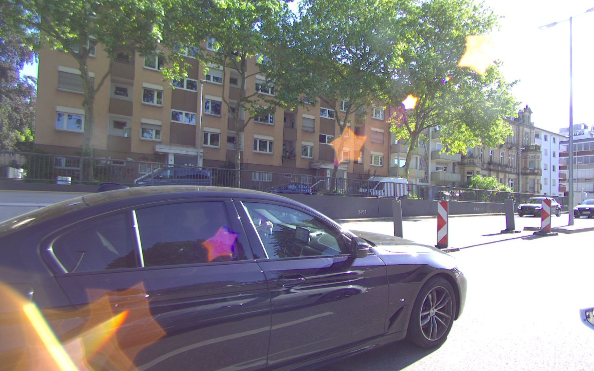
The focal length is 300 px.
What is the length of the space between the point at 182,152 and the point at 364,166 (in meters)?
20.8

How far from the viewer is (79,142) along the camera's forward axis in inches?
868

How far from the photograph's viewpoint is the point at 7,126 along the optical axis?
108ft

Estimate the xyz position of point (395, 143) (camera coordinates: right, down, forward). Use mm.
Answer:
(11769, -5195, 37237)

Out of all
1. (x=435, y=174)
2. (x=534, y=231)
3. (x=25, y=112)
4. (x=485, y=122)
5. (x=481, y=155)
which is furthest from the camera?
(x=481, y=155)

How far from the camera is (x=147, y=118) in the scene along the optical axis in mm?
24372

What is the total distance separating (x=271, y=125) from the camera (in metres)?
29.9

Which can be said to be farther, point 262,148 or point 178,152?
point 262,148

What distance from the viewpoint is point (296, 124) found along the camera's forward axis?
31369 millimetres

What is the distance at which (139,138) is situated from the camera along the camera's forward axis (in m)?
24.1

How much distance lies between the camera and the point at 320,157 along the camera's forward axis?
33.0 meters

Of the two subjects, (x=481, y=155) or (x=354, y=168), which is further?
(x=481, y=155)

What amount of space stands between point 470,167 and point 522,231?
37703mm

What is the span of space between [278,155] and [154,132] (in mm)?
12067

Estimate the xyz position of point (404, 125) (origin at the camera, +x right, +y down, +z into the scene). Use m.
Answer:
(11.72, -6.75, 34.03)

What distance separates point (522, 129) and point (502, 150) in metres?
7.85

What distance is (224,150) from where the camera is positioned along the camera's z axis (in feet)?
90.2

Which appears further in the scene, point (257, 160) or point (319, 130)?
point (319, 130)

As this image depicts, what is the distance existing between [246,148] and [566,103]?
22616 mm

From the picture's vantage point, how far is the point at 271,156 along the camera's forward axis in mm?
29878

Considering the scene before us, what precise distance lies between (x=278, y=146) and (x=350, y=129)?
943 centimetres

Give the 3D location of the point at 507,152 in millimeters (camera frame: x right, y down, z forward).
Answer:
(36703, -5921, 53782)

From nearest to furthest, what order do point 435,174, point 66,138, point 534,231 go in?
point 534,231
point 66,138
point 435,174
